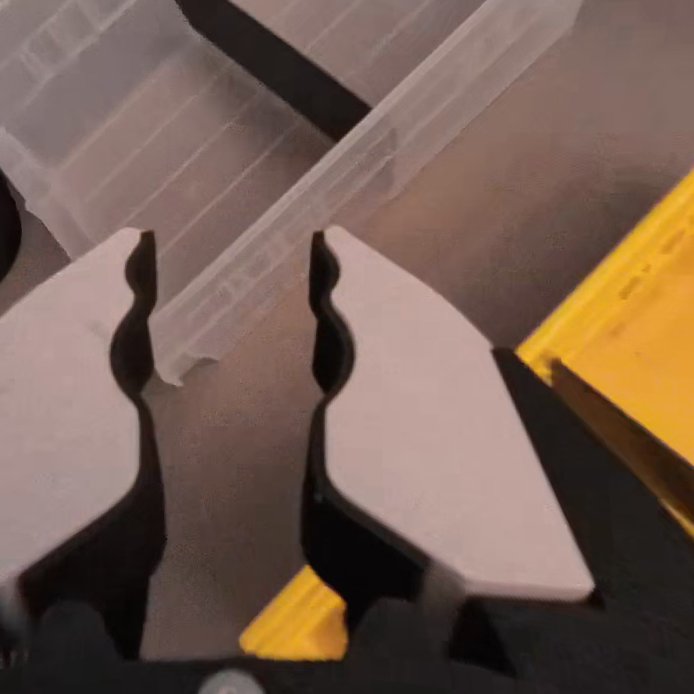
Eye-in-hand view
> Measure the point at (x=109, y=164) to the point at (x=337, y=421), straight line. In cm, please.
Close to 35.0 cm.
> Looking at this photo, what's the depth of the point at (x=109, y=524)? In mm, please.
It's roughly 69 mm from the lens.
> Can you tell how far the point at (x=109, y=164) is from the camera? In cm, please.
37.2 cm.
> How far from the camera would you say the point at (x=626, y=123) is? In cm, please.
Around 32.7 cm.
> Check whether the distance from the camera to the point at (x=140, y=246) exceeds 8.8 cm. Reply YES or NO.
YES
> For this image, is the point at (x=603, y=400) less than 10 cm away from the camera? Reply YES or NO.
NO
